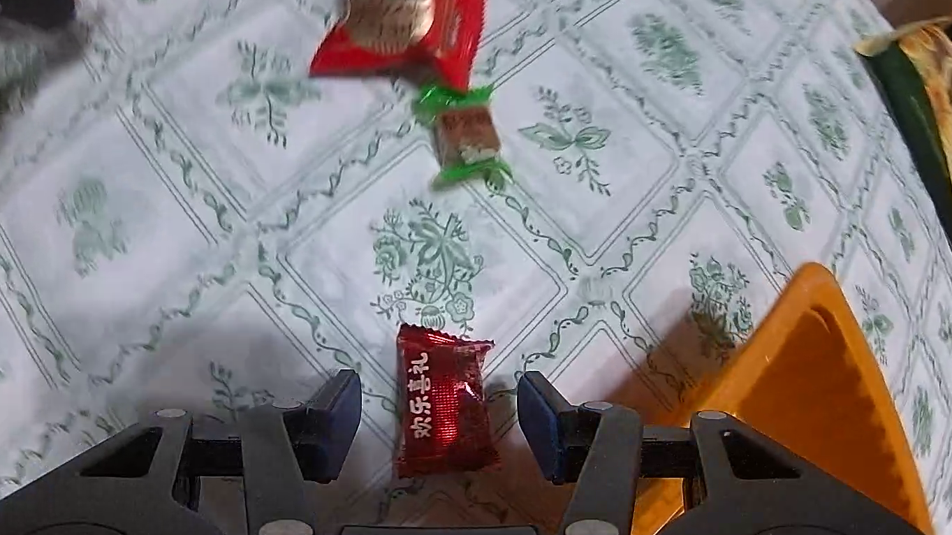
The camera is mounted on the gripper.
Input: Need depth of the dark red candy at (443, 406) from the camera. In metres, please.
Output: Estimated at 0.164 m.
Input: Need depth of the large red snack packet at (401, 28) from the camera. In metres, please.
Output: Estimated at 0.178 m.
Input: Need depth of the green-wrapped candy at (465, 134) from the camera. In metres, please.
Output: Estimated at 0.188 m.
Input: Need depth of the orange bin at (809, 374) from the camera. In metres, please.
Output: Estimated at 0.157 m.
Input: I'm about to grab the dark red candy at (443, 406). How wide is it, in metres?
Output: I'd say 0.028 m.
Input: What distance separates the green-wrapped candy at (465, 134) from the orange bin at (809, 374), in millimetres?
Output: They're about 161 mm apart.
